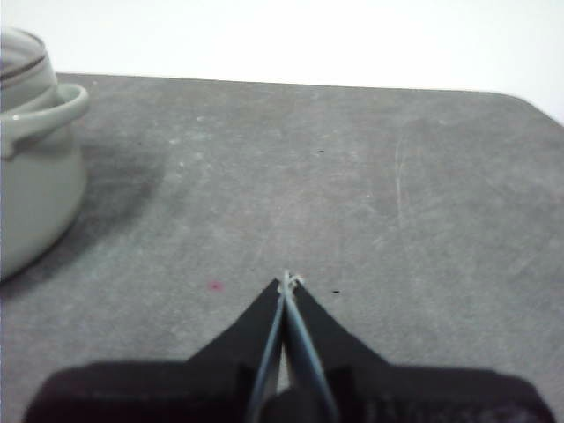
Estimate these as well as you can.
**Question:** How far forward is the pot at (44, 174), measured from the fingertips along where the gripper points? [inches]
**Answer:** The pot at (44, 174) is 5.9 in ahead.

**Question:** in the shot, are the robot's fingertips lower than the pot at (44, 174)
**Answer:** Yes.

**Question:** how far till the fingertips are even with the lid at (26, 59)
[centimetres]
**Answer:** 16.7 cm from the fingertips.

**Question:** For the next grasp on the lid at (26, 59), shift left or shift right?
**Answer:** Hmm, left.

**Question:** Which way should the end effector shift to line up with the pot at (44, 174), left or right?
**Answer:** The pot at (44, 174)? left.

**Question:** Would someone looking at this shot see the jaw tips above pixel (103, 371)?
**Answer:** Yes.

